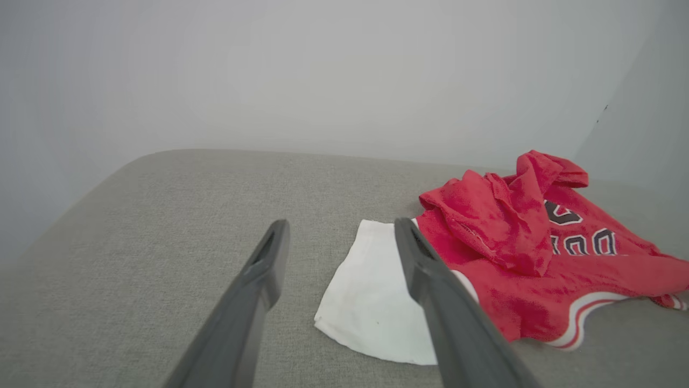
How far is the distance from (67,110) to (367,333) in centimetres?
75.5

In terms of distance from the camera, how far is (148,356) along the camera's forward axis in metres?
0.182

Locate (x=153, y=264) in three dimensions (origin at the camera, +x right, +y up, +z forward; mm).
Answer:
(-178, -73, 244)

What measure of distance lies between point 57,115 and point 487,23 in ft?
3.037

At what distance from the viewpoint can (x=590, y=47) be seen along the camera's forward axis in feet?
1.862

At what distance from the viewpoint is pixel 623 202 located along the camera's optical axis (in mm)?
397

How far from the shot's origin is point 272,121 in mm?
586

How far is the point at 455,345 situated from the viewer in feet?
0.194

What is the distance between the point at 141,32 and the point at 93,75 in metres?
0.147

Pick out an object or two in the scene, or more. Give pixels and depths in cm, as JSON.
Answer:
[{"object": "garment", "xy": [517, 237], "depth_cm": 23.6}]

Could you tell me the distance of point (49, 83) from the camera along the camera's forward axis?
1.668 ft

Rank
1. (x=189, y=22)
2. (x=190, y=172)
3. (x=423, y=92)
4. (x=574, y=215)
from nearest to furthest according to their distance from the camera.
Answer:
(x=574, y=215)
(x=190, y=172)
(x=189, y=22)
(x=423, y=92)

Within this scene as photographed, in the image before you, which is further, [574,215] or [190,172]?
[190,172]

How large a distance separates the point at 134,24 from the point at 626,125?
1.177m

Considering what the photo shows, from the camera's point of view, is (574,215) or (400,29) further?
(400,29)

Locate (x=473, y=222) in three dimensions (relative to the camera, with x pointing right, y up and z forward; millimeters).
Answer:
(126, -35, 255)

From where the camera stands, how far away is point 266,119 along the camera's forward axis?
58.2 cm

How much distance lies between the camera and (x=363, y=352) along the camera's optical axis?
0.197 m
